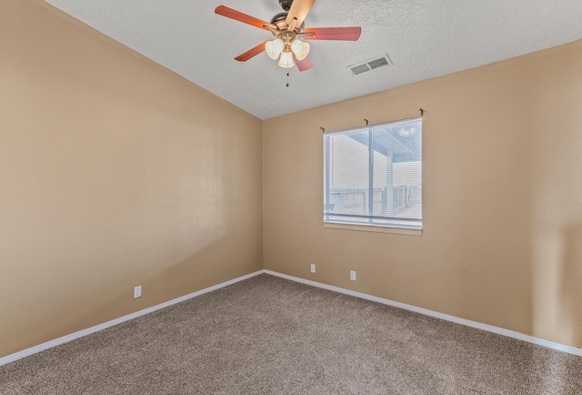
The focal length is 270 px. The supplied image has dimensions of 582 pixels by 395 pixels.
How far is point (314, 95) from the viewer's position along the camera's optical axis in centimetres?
350

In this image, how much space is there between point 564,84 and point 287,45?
7.82 ft

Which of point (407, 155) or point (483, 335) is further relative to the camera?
point (407, 155)

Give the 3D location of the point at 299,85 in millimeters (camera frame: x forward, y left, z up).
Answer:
(3293, -107, 1391)

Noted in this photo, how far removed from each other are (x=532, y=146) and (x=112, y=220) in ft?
13.5

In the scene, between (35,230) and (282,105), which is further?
(282,105)

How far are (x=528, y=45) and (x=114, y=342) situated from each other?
453 centimetres

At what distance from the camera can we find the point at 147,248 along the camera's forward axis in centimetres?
308

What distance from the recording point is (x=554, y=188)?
2303mm

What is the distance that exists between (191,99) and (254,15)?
1599mm

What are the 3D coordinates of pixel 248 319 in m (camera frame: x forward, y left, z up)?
(2.89, 0.46, -1.32)

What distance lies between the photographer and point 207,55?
113 inches

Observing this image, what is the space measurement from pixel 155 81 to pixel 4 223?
2.00 metres

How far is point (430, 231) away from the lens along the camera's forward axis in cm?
293

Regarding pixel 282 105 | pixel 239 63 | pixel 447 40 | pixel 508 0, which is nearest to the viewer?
pixel 508 0

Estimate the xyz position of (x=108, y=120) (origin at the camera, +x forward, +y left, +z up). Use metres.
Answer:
(2.75, 1.89, 0.80)

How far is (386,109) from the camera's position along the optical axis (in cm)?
323

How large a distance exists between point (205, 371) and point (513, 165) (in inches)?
126

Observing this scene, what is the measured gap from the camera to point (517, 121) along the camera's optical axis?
8.04 ft

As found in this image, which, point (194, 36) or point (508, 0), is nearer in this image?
point (508, 0)

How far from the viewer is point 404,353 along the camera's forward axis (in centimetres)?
223

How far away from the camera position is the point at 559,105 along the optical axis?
2283mm

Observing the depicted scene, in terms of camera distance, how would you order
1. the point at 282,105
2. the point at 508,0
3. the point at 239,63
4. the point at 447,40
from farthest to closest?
the point at 282,105, the point at 239,63, the point at 447,40, the point at 508,0
